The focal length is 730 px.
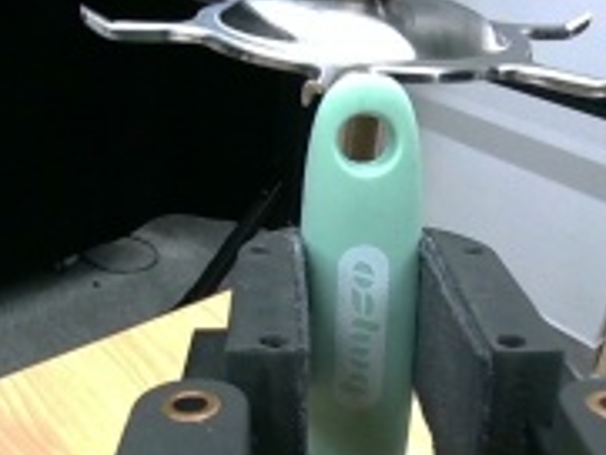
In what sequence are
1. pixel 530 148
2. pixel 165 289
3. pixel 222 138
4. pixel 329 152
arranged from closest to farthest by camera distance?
pixel 329 152
pixel 530 148
pixel 165 289
pixel 222 138

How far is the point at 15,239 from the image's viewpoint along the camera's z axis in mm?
1704

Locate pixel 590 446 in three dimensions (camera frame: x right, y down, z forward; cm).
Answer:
(2.5, 1.9, 6.3)

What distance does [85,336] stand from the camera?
5.484ft

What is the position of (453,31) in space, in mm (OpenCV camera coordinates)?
(35, -46, 172)

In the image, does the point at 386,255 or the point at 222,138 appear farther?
the point at 222,138

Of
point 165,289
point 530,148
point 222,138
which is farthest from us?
point 222,138

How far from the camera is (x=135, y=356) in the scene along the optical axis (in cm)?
68.2

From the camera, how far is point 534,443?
75 millimetres

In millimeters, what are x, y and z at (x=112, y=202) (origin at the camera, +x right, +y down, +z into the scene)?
(-487, -64, 1857)

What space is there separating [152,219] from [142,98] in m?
0.352

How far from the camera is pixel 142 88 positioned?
1777mm

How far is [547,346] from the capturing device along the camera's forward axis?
0.075 meters

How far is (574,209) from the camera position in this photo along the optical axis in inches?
62.24

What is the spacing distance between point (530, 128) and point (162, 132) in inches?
35.54

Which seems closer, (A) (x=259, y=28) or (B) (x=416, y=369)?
(B) (x=416, y=369)

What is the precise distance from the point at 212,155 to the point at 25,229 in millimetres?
550

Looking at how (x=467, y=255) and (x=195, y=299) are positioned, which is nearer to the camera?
(x=467, y=255)

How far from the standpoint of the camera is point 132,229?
194.5 cm

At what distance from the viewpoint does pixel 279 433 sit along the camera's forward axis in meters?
0.077

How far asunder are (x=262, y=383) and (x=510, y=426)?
2.6 cm

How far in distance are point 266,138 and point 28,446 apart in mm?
1443
